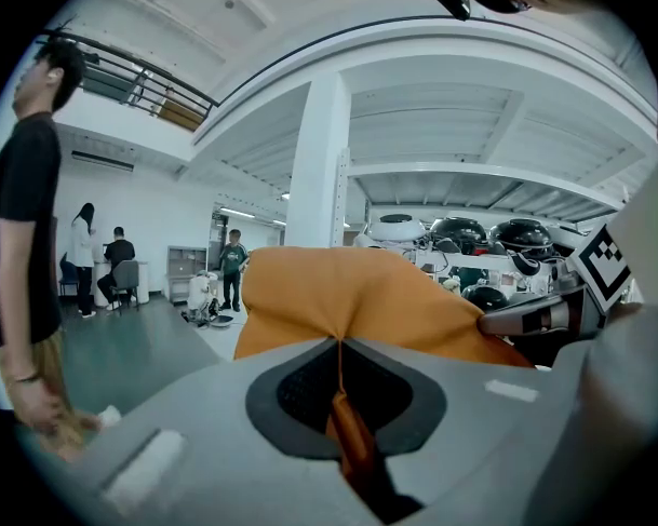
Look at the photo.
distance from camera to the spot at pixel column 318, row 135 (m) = 0.7
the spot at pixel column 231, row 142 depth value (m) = 1.5
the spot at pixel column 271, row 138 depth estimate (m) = 1.8
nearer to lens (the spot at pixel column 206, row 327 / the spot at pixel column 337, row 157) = spot at pixel column 337, row 157
